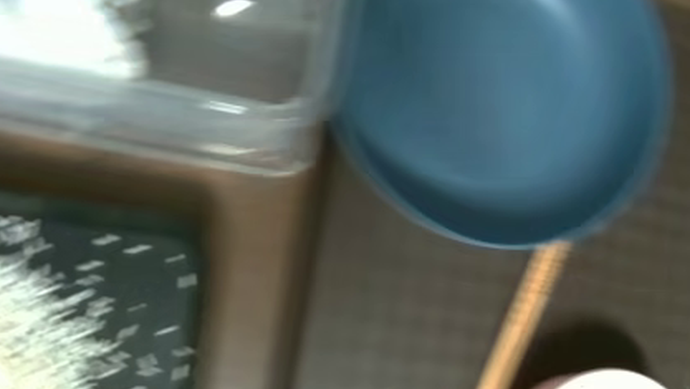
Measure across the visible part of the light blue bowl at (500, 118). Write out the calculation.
Actual size ≈ 19.1 cm
Edges: (341, 105), (669, 105)
Size in pixels = 669 − 341 = 328 px
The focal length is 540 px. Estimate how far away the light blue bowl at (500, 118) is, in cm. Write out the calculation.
Depth = focal length × actual size ÷ size in pixels = 540 × 19.1 ÷ 328 = 31.4 cm
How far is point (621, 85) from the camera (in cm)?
33.5
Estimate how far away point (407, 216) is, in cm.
32.6
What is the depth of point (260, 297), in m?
0.303
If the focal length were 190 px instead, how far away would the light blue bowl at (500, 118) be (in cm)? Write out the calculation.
Depth = focal length × actual size ÷ size in pixels = 190 × 19.1 ÷ 328 = 11.1 cm
